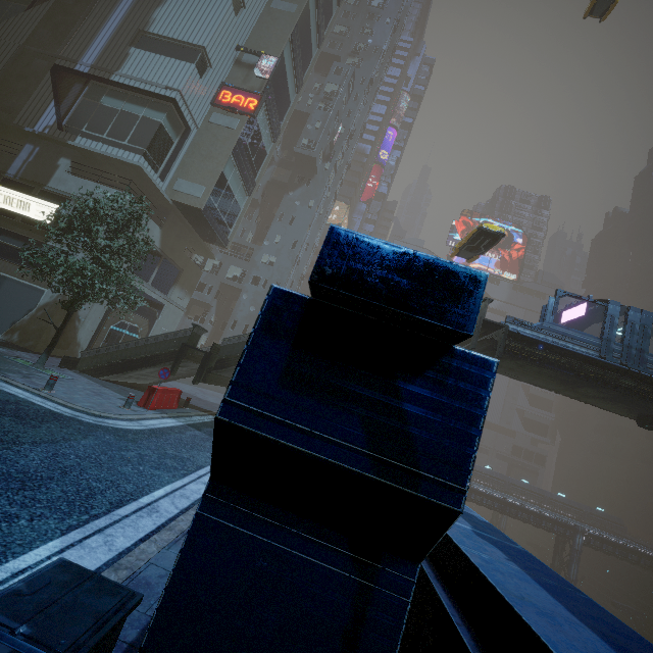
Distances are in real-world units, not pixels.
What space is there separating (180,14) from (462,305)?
31.6 meters

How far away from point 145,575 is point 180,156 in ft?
83.7

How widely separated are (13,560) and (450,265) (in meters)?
5.44

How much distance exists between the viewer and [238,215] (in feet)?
93.8

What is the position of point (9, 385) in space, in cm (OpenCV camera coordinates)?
(-980, 182, 1010)

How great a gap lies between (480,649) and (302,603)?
1210 millimetres

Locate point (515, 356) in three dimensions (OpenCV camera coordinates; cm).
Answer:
(931, 148, 1606)

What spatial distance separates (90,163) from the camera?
21.3 metres

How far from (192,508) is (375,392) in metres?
5.91

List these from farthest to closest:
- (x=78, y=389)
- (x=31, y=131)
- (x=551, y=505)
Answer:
1. (x=551, y=505)
2. (x=31, y=131)
3. (x=78, y=389)

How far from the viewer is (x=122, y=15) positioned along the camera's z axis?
2264 cm

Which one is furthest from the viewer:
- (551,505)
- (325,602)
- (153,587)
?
(551,505)

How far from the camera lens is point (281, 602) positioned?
239cm

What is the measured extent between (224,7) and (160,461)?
2944 centimetres

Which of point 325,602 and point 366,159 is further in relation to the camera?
point 366,159

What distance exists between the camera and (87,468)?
6.43m

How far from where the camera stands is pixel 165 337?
54.6 feet

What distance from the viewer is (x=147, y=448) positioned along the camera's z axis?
29.2 feet

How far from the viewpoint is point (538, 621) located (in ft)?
6.49

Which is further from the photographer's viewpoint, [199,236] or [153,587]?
[199,236]

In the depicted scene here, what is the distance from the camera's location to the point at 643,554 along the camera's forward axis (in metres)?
35.4

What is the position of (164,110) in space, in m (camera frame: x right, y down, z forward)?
(-10.60, -14.14, 21.39)
